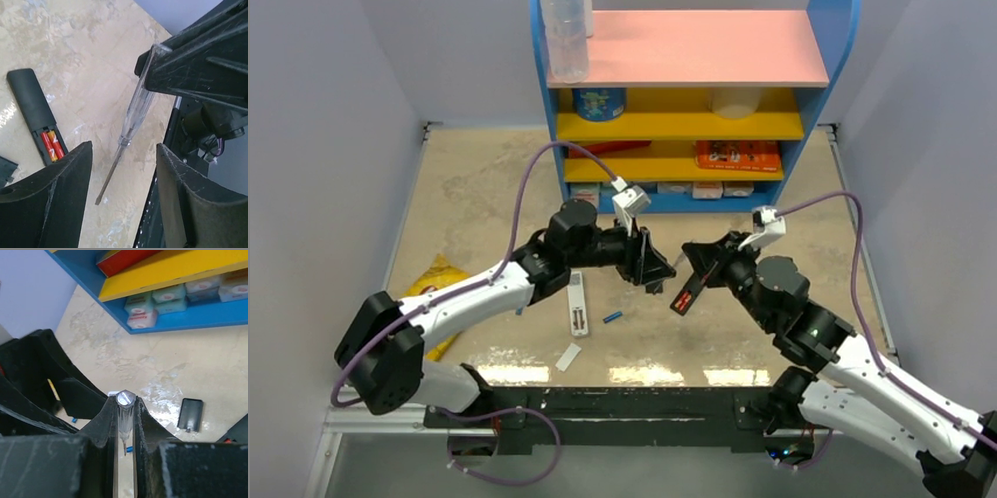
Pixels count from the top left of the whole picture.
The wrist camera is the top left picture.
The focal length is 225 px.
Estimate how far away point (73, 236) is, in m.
0.103
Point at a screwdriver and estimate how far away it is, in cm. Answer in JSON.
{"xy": [133, 116], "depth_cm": 13.9}
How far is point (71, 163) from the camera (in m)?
0.106
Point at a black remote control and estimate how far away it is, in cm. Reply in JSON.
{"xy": [34, 102], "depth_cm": 32.2}
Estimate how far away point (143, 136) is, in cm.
43.2
